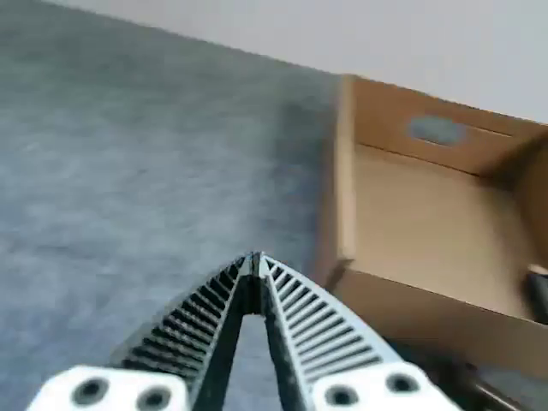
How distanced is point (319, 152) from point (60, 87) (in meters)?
0.239

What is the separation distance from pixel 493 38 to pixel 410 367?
0.430m

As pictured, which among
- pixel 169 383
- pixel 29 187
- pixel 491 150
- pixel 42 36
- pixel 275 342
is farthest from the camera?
pixel 42 36

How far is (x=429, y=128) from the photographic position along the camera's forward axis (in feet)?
1.275

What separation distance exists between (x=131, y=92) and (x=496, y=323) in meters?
0.337

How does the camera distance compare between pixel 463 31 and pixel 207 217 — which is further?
pixel 463 31

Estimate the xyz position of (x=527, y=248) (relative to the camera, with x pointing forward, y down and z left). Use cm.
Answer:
(31.0, 3.5, -20.2)

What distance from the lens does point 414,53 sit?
41.9cm

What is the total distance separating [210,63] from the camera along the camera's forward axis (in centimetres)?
41.7

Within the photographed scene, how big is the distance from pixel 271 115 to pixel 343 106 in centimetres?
11.3

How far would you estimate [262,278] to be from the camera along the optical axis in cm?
11.5

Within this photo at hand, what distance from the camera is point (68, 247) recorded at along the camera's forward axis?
244 mm

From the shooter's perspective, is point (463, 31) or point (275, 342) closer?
point (275, 342)

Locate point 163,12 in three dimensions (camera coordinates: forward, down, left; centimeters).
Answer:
(42.3, -21.0, 12.1)

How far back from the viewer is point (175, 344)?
88 millimetres

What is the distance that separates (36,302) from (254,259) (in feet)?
0.519

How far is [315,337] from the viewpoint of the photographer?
0.295 feet

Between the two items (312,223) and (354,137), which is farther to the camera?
(354,137)

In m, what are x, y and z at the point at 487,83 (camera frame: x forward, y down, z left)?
(0.435, -0.136, -0.239)

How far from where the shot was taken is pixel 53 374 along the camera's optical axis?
0.637ft

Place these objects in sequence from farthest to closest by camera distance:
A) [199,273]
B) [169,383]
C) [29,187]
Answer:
[29,187], [199,273], [169,383]

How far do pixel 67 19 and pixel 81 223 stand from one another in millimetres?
288

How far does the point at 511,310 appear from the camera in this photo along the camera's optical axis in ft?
0.872
